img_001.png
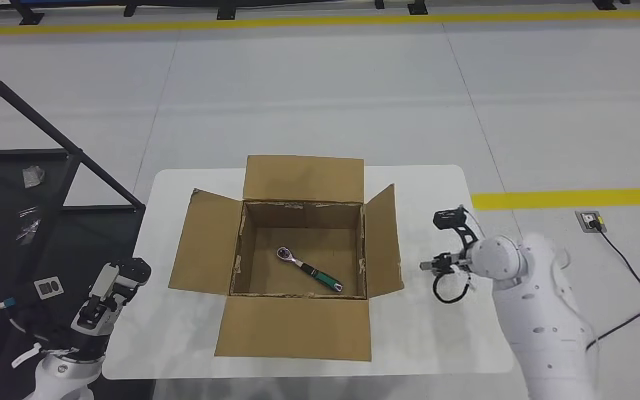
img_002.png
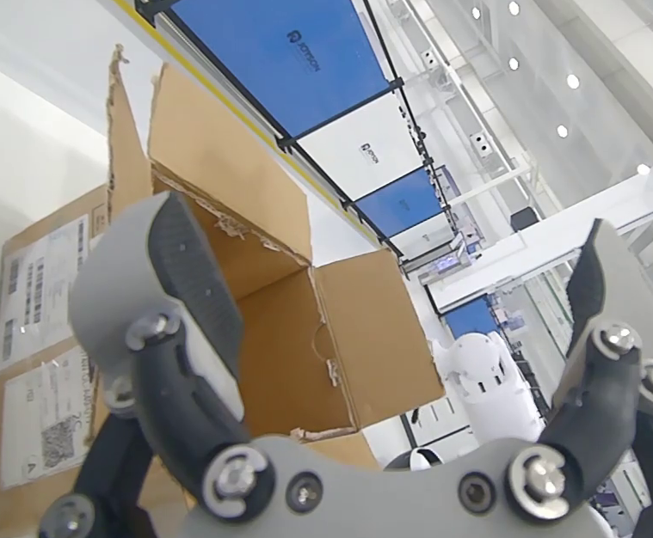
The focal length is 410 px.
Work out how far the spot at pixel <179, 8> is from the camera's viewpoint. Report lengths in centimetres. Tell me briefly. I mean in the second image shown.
The depth at the spot at pixel <179, 8> is 218 cm.
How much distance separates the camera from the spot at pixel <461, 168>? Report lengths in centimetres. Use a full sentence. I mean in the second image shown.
The spot at pixel <461, 168> is at a depth of 641 cm.
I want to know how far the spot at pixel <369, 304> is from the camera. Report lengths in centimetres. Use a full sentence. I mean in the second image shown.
The distance from the camera to the spot at pixel <369, 304> is 61 cm.
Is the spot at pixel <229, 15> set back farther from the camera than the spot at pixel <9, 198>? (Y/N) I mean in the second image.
Y
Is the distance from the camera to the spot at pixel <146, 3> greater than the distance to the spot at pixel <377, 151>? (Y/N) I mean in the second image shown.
N
